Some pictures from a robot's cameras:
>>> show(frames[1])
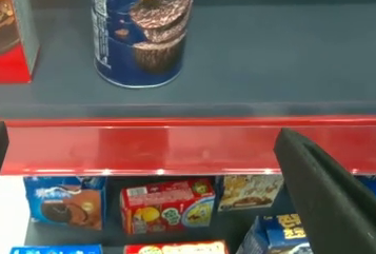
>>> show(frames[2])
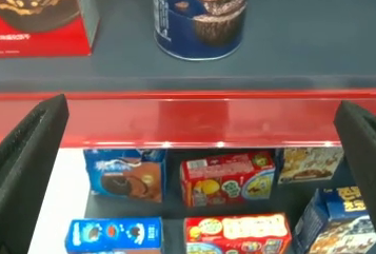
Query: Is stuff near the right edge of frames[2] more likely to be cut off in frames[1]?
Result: no
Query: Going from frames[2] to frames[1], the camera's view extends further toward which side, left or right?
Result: right
